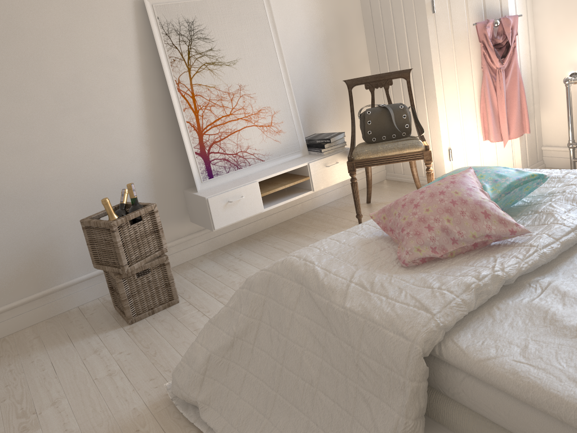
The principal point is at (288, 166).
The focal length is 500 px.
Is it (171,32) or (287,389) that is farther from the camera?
(171,32)

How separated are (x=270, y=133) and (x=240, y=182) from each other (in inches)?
17.6

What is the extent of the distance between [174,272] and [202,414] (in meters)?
1.43

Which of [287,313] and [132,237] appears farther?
[132,237]

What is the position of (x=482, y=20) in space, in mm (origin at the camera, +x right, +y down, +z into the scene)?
(1282, -969, 3293)

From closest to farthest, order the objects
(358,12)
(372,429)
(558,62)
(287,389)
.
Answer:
(372,429) → (287,389) → (558,62) → (358,12)

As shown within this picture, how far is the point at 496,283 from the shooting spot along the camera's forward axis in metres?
1.20

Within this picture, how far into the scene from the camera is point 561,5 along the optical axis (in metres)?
3.25

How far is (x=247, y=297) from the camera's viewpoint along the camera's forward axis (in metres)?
1.69

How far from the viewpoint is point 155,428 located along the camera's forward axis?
171 cm

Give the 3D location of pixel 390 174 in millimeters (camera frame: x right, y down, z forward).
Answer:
(829, 66, 4053)

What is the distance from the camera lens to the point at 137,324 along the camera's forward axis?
96.9 inches

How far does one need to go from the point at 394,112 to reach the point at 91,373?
221 centimetres

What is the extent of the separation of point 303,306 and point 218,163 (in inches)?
67.7

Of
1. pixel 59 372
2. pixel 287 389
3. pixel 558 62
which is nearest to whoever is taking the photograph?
pixel 287 389

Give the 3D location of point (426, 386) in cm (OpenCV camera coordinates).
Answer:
(30, 48, 108)

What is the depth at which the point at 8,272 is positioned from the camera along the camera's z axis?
8.52ft

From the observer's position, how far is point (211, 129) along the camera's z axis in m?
3.05

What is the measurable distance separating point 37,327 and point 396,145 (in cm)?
228

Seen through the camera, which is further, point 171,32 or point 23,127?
point 171,32

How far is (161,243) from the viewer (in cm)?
258

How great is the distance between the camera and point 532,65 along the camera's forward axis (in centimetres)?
346

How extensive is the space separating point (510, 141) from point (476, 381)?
275cm
